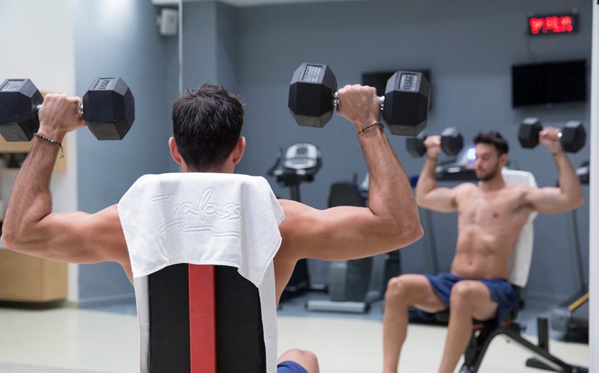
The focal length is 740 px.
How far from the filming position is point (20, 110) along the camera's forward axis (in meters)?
1.88

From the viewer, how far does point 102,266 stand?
17.7 feet

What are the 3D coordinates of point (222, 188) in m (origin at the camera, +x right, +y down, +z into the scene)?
(-0.17, 0.01, 1.64)

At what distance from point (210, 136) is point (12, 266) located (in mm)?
4405

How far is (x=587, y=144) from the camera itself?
6.47m

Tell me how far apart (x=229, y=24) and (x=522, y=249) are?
4.30 metres

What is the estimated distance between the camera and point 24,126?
6.23ft

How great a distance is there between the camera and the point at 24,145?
18.3 feet

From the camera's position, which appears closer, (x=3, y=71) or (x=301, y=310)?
(x=3, y=71)

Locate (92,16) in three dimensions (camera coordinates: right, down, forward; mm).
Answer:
(-1450, -1189, 5178)

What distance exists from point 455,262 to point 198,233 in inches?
115

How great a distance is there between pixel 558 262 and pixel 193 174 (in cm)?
562

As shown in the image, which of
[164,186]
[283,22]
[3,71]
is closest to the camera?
[164,186]

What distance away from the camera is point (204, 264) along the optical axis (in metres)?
1.65

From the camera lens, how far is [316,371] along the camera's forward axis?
6.92 ft

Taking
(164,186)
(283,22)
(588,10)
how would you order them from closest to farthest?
(164,186), (588,10), (283,22)

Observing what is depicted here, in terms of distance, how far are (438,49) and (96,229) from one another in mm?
5738

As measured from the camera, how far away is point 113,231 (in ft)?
5.86

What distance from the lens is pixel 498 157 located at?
4.36m

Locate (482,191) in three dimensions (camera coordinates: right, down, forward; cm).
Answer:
(111, 3, 449)

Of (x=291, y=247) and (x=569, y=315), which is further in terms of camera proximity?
(x=569, y=315)

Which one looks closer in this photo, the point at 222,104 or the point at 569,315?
the point at 222,104

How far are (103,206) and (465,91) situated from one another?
365cm
